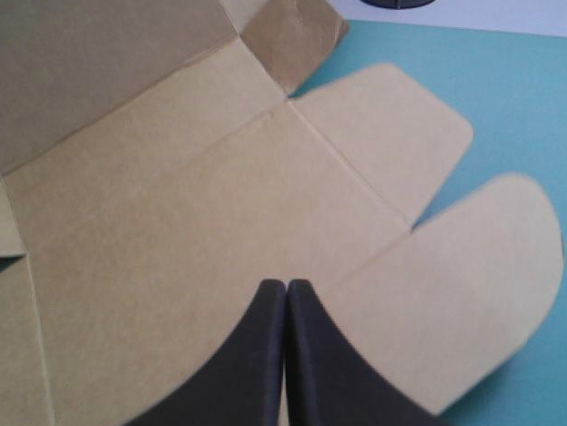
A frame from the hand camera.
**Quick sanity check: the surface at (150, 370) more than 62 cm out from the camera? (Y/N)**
N.

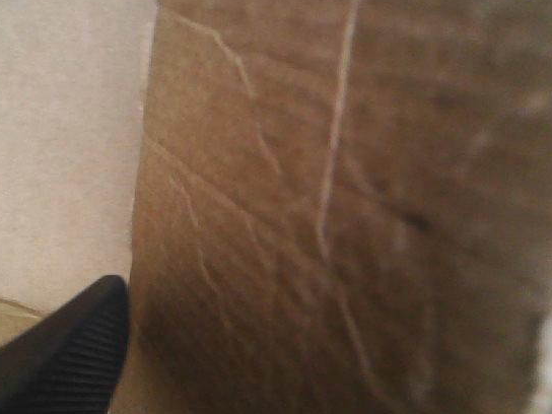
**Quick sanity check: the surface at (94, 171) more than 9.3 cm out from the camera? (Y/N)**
Y.

